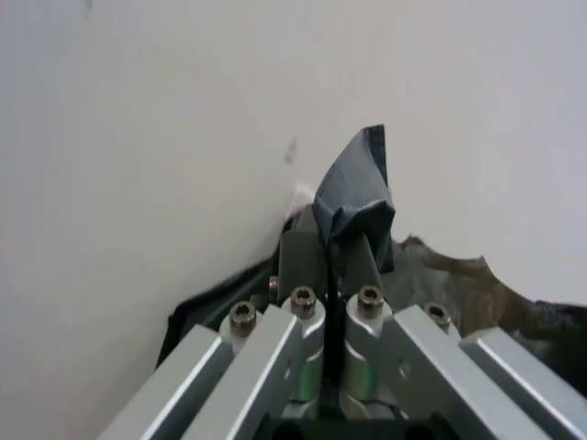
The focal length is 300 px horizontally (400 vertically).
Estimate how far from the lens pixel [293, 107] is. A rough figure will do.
Its depth is about 45 cm.
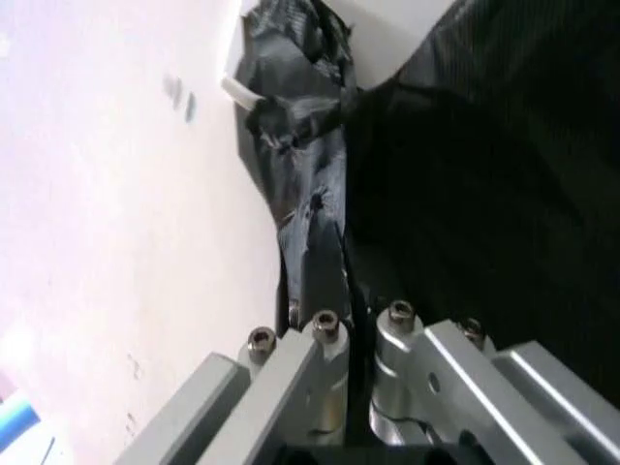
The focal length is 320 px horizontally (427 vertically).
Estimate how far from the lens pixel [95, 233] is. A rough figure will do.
Its depth is about 34 cm.
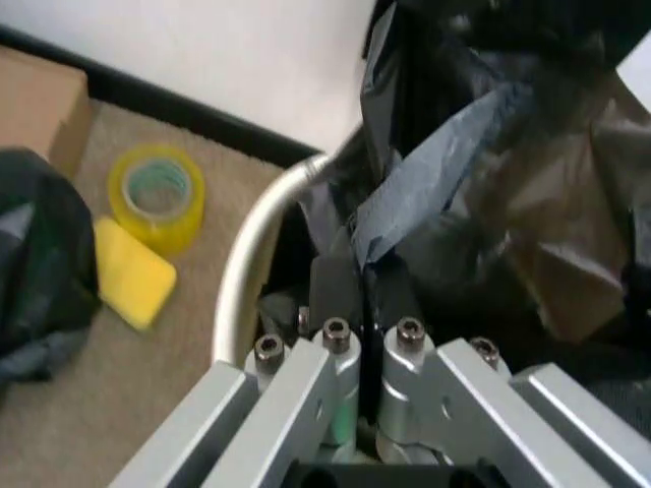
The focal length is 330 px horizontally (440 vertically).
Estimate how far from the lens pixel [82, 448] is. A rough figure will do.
Its depth is about 33 cm.
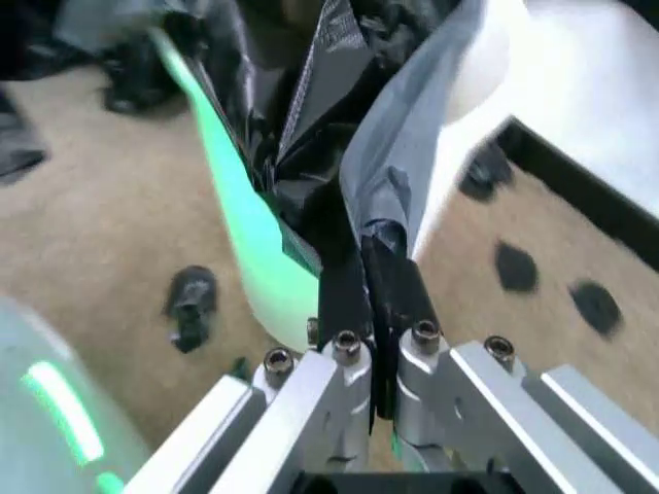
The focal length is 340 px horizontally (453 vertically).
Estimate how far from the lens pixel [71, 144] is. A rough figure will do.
Its depth is about 50 cm.
